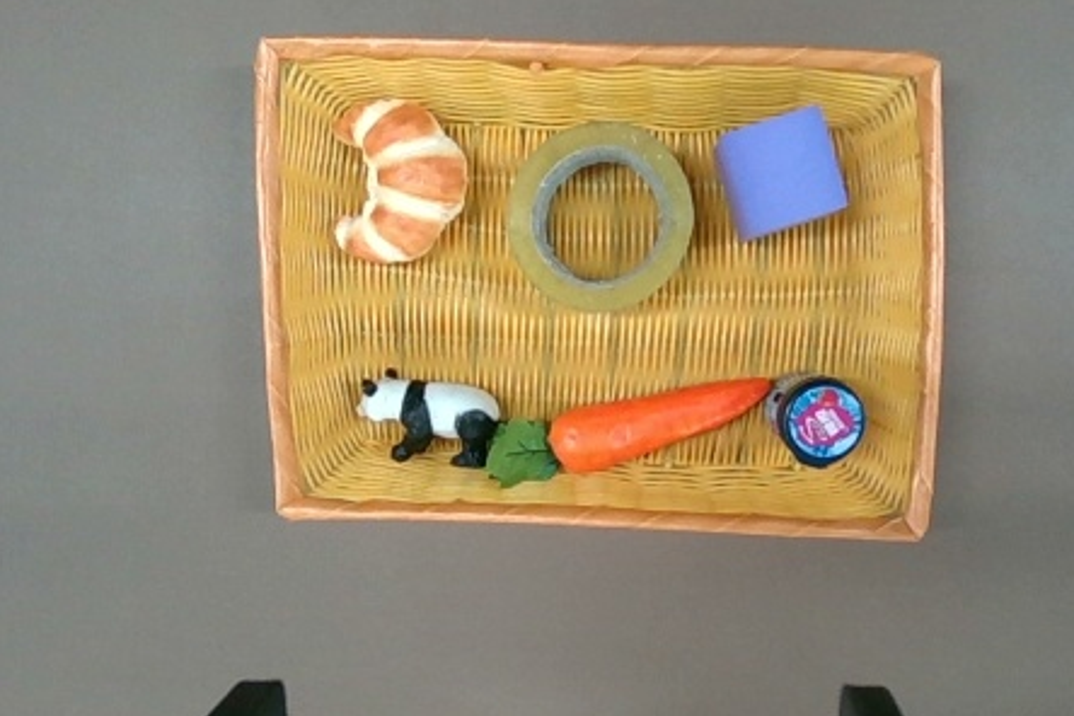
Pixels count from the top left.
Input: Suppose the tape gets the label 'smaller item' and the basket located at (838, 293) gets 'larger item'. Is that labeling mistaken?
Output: no
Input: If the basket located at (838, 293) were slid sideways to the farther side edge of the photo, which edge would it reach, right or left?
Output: left
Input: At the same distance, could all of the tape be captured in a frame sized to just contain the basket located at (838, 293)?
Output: yes
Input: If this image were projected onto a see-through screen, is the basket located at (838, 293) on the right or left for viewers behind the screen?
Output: left
